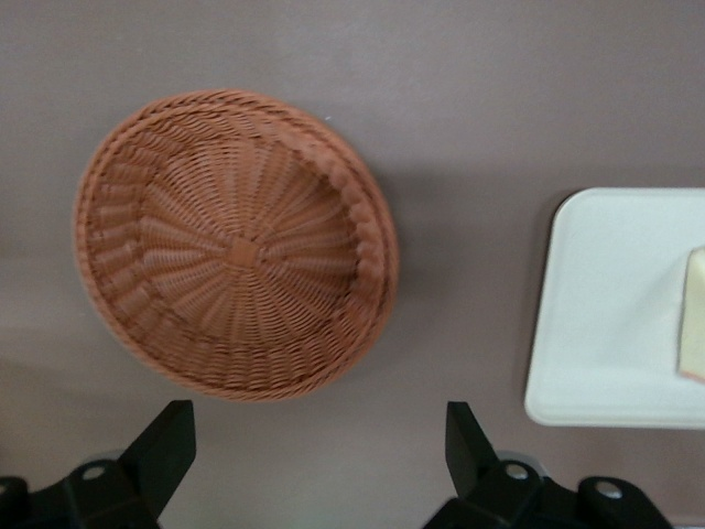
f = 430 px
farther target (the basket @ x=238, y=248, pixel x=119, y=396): pixel x=119, y=396
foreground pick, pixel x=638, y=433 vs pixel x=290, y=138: pixel x=290, y=138
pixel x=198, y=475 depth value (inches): 22
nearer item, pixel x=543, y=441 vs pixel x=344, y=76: pixel x=344, y=76
